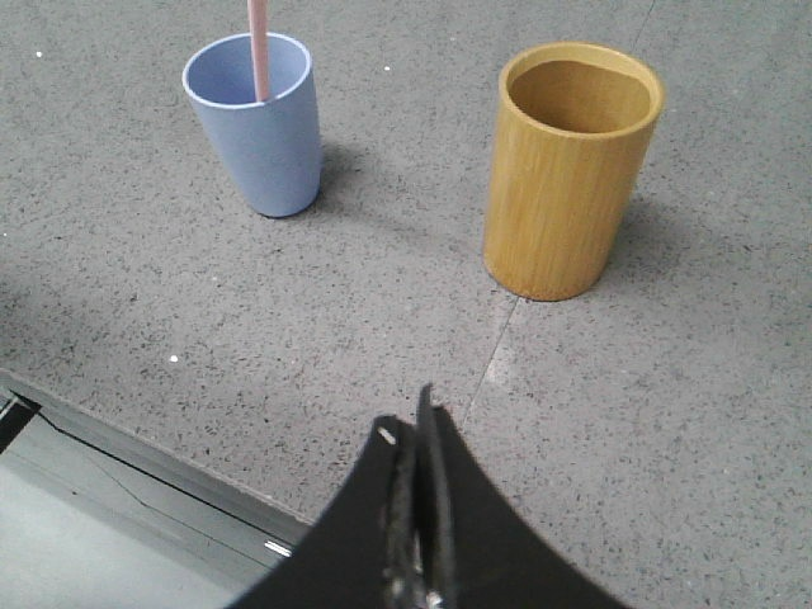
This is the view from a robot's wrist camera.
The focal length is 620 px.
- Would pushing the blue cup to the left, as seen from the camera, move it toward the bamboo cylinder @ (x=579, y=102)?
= no
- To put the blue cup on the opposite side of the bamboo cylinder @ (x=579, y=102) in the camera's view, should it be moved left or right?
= right
